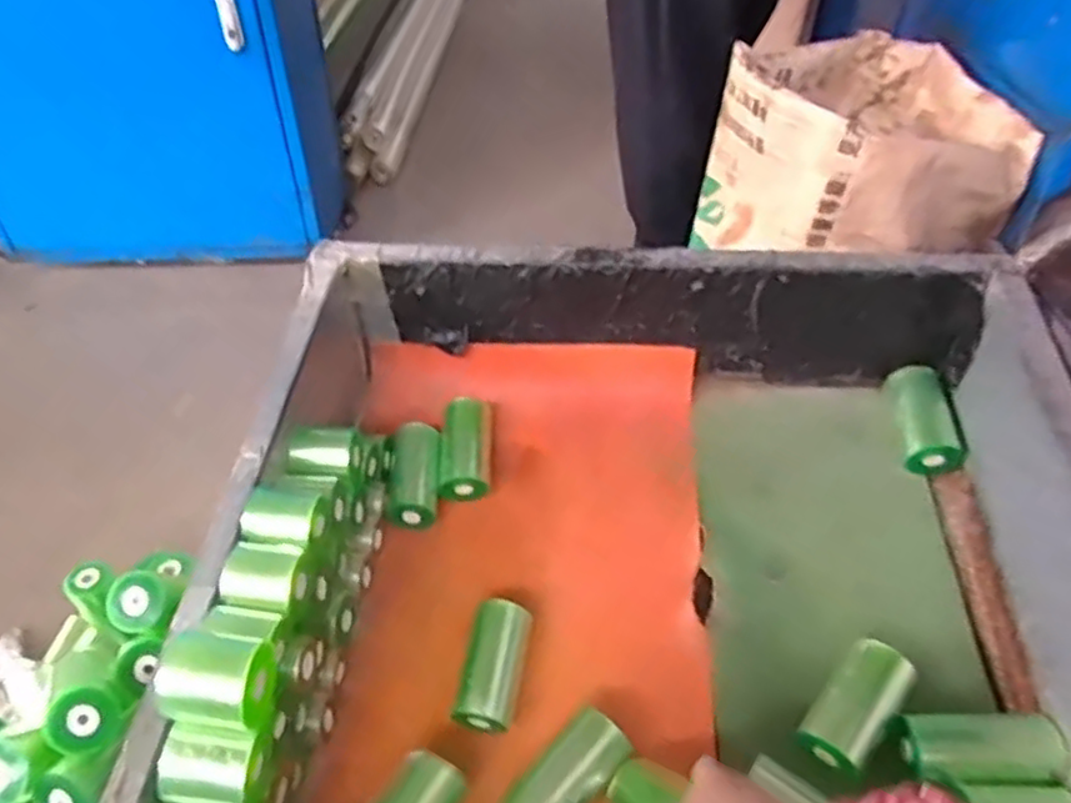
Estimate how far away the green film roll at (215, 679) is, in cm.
59.0
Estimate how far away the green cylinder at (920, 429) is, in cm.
91.6
